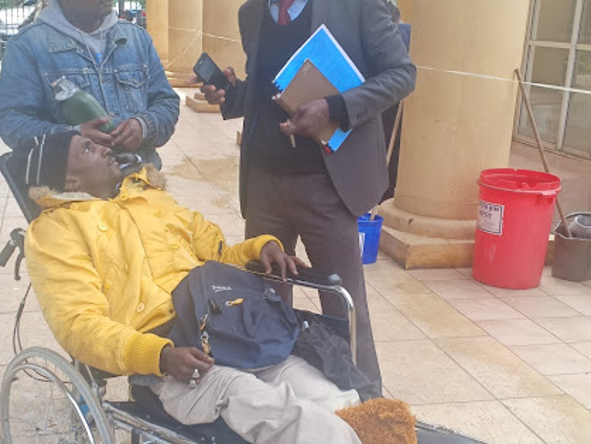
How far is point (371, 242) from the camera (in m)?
4.85
